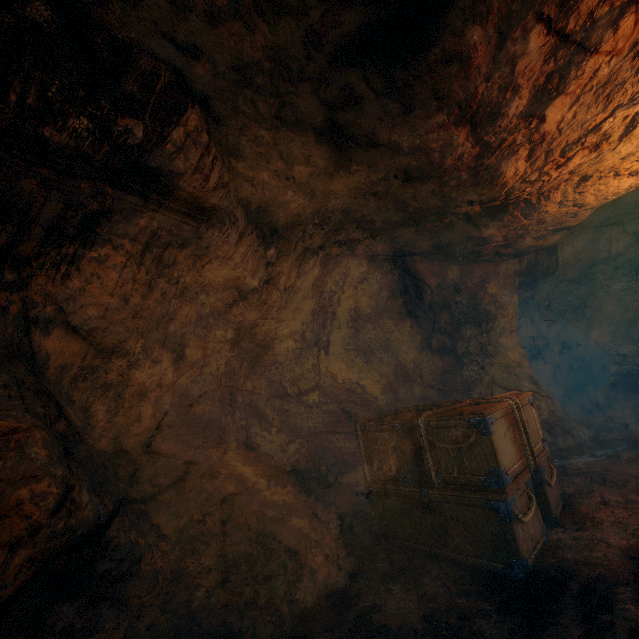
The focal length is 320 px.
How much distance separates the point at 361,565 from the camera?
4164 mm

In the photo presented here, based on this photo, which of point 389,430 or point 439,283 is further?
point 439,283

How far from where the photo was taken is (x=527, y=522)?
12.5 feet

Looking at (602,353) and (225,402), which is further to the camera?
(602,353)

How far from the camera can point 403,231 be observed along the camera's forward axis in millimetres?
6539

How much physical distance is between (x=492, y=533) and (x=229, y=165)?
533 centimetres

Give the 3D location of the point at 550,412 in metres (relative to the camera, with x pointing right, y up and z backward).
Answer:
(5.79, -2.34, -8.00)

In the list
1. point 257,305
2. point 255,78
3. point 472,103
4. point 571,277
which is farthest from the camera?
point 571,277

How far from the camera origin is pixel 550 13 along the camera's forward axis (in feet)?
8.54

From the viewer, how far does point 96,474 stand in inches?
118

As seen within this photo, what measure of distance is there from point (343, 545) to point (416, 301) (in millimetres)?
5967

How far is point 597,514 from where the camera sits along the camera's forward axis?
174 inches

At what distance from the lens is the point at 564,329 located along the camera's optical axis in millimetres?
18109

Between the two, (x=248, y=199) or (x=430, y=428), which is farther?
(x=248, y=199)

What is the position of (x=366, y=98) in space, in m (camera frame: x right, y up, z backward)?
(0.48, 2.22, -3.21)

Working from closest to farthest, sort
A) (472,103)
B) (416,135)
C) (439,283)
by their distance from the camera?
(472,103), (416,135), (439,283)

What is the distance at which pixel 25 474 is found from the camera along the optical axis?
207 cm

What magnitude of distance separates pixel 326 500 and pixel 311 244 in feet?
16.3

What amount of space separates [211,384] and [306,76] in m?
4.69

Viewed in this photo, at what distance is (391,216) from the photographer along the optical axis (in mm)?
5691

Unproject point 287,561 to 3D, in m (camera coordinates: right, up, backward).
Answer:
(-0.38, -2.85, -3.76)

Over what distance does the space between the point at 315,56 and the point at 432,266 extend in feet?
20.9

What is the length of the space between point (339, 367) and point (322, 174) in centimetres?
461
